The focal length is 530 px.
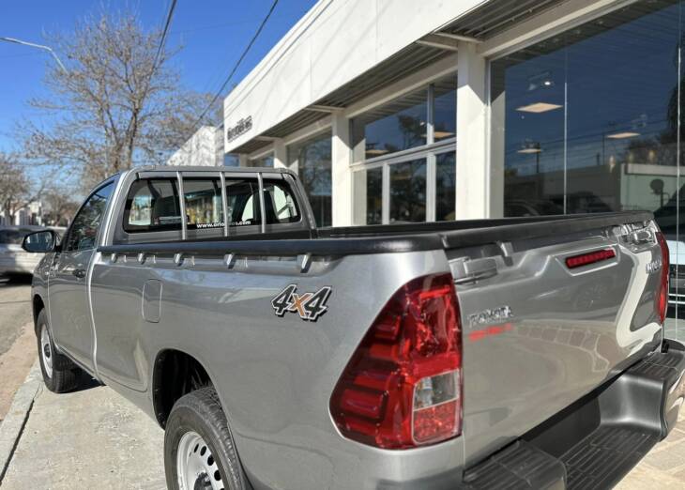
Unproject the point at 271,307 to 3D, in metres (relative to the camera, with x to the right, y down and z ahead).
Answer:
(-0.25, 0.22, 1.87)

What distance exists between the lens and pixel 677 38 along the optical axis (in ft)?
20.0

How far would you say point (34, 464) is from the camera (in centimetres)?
368

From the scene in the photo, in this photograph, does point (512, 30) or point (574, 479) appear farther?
point (512, 30)

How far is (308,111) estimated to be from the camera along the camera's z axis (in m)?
12.3

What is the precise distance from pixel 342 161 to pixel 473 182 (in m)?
5.01

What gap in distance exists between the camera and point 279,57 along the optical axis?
13297 mm

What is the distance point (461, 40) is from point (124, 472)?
6864mm

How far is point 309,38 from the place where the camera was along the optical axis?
11359 mm

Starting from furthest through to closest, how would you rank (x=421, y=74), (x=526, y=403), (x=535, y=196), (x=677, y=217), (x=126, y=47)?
(x=126, y=47) → (x=421, y=74) → (x=535, y=196) → (x=677, y=217) → (x=526, y=403)

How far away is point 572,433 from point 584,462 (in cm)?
16

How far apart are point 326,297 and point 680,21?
639cm

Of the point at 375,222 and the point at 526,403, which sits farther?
the point at 375,222

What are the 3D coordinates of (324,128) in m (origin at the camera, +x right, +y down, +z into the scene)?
(-0.45, -2.90, 13.20)

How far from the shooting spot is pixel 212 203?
439 cm

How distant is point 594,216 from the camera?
2.50 metres

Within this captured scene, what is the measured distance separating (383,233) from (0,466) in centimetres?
319

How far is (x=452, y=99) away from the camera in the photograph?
8.91m

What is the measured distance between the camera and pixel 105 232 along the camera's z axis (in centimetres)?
371

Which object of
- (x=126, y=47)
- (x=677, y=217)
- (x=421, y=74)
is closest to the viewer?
(x=677, y=217)

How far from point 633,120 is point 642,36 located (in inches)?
40.2

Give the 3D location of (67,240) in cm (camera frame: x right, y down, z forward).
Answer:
(-239, -4, 462)

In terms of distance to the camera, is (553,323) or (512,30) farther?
(512,30)
